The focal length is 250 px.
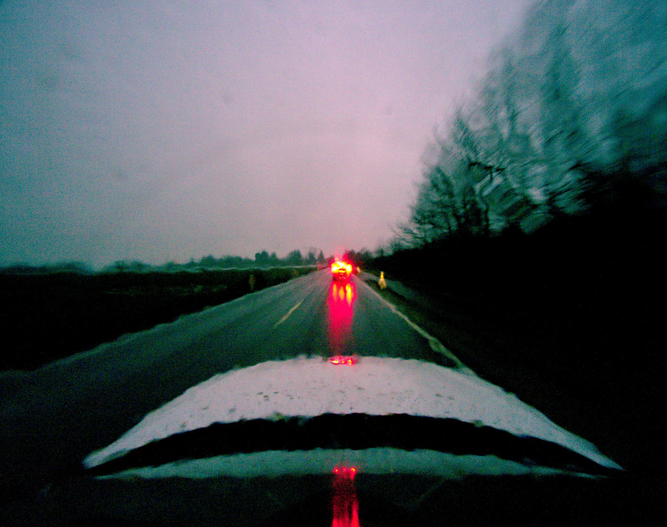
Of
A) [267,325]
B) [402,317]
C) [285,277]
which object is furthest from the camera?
[285,277]

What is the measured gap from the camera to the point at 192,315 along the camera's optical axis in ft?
27.5

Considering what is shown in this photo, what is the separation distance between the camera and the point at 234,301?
11.6 m

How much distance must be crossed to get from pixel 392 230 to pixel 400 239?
4.86 ft

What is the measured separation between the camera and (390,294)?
1342 cm

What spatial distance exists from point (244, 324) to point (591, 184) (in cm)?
1231

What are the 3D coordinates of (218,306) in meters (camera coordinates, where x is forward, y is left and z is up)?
(10.21, 4.90, -1.79)

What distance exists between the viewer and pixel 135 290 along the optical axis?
3076cm

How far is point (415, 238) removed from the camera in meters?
31.3

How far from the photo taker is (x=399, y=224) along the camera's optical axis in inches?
1259

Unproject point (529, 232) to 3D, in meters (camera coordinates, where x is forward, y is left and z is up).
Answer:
(11.94, -9.15, 1.40)

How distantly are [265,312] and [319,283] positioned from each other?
11431 millimetres

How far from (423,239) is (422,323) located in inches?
1051

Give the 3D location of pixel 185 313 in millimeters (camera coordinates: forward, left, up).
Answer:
(9354, 5724, -1914)

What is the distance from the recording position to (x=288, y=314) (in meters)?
7.54

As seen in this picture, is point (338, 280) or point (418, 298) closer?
point (418, 298)

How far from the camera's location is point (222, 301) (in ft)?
40.2

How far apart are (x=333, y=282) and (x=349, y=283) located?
1.40m

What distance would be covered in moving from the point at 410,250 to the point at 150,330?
2638cm

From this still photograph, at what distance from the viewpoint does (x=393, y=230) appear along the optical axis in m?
31.4

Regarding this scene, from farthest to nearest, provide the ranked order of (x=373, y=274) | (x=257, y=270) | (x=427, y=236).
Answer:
(x=257, y=270), (x=427, y=236), (x=373, y=274)

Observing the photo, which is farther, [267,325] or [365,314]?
[365,314]

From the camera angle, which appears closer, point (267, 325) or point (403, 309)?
point (267, 325)
